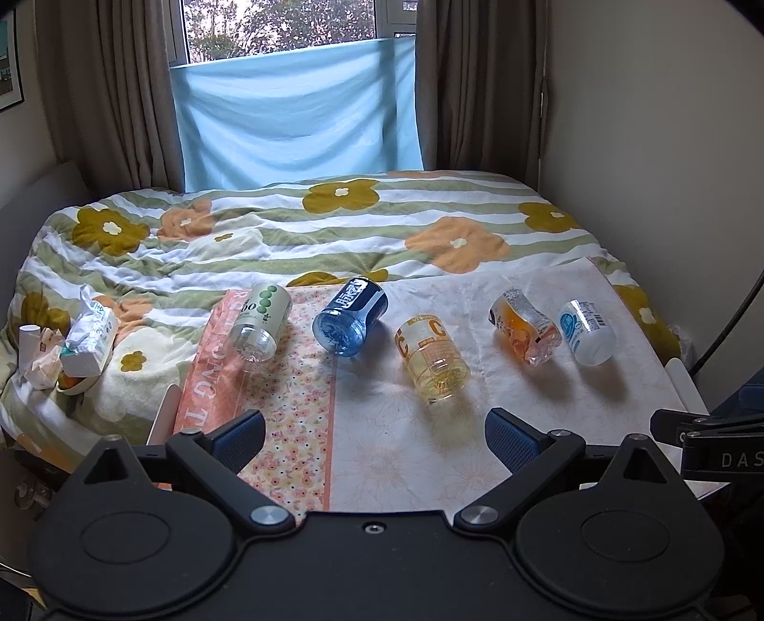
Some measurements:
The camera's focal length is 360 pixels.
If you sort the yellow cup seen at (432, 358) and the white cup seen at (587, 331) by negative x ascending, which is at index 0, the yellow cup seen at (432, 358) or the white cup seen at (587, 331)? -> the white cup
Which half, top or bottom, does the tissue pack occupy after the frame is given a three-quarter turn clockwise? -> bottom
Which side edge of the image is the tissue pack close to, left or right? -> left
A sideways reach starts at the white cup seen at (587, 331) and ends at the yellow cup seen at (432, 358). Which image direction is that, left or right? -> left
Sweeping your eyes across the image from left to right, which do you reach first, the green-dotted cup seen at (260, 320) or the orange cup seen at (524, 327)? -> the green-dotted cup
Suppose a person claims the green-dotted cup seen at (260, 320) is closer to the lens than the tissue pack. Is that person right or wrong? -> right
